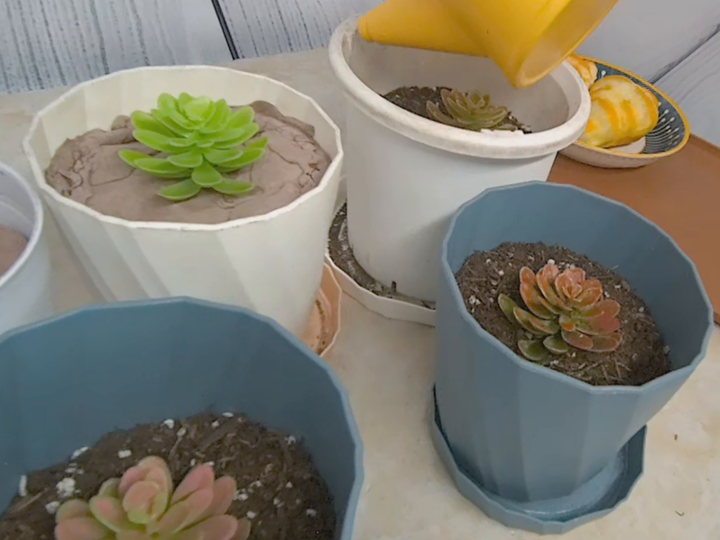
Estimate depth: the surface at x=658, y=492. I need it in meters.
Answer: 0.325 m.
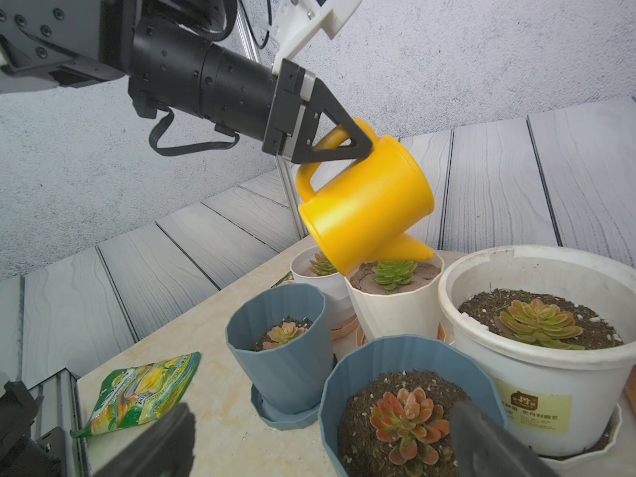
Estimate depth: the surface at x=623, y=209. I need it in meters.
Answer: 0.400 m.
